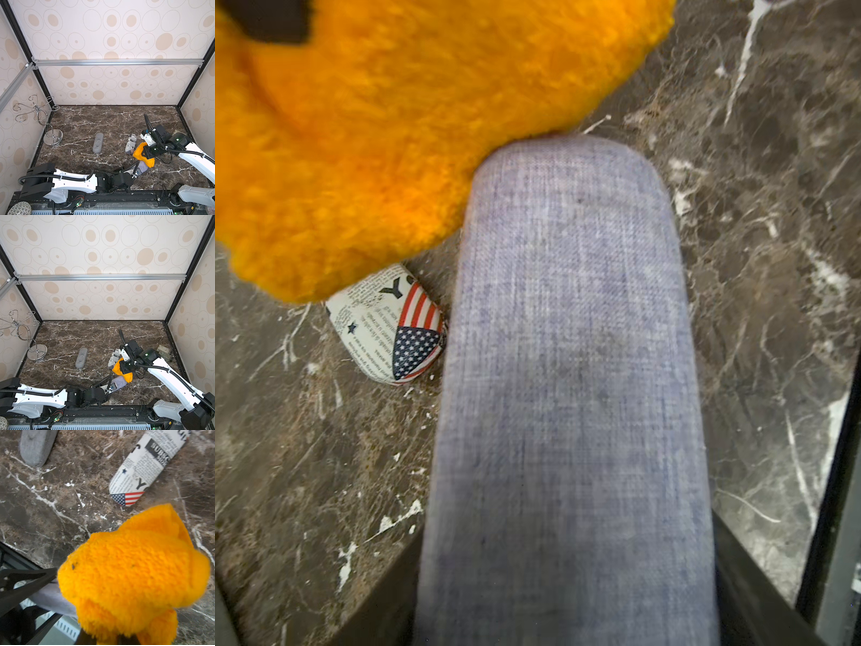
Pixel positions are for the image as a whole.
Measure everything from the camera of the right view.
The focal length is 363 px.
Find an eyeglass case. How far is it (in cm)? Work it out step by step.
Position in the image: (568, 363)
Edges: (442, 391), (697, 391)
Size in the image = 697 − 442 = 255 px
Real size ≈ 5.7 cm
Distance from the camera = focal length × real size / size in the image = 363 × 5.7 / 255 = 8.1 cm
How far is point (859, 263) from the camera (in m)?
0.19
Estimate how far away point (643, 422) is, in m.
0.08
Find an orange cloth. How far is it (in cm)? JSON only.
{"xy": [327, 140], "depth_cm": 8.3}
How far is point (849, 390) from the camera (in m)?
0.17
